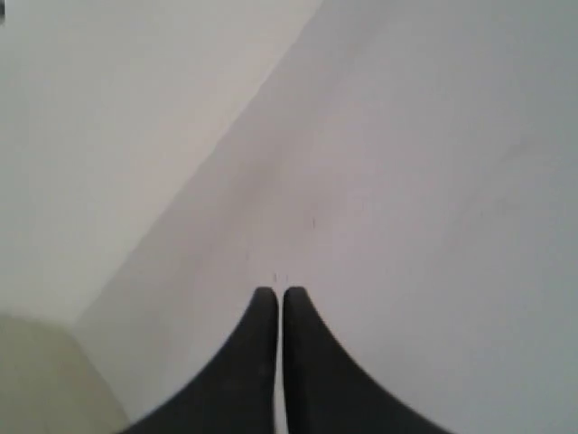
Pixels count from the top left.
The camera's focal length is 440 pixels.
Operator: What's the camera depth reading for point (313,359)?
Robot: 8.1 cm
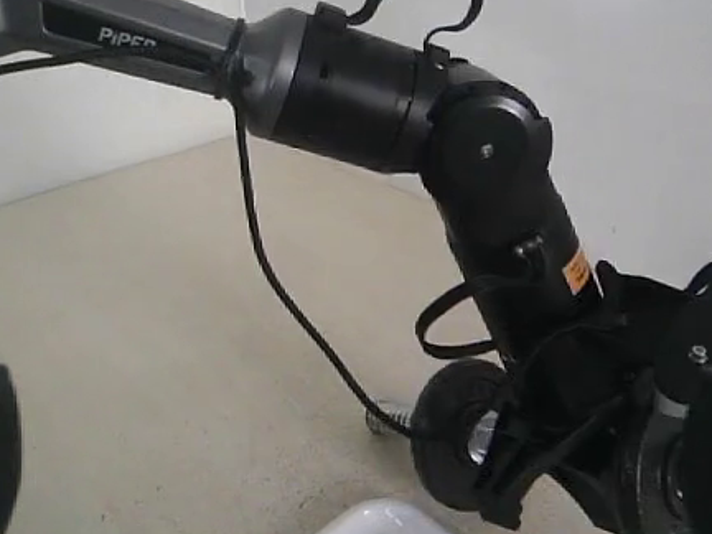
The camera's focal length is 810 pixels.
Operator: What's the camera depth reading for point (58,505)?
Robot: 56.0 cm
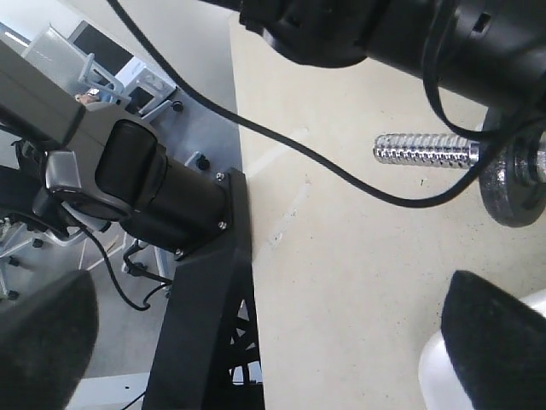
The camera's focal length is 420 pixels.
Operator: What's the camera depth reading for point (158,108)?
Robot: 309.2 cm
